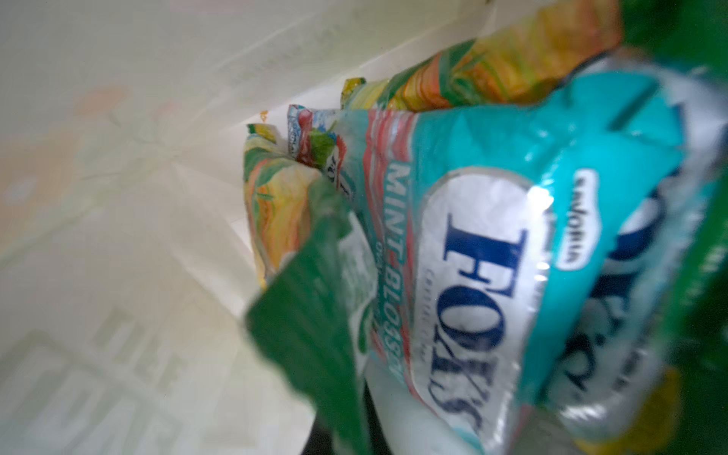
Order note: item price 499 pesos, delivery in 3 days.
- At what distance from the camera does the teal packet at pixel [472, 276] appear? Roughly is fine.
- 62 millimeters
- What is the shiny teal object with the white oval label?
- It is a packet of Fox's Mint Blossom candy.
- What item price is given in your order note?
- 499 pesos
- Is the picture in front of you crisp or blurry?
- It is rather blurry, especially around the edges.
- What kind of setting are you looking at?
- Inside a pale bag or box
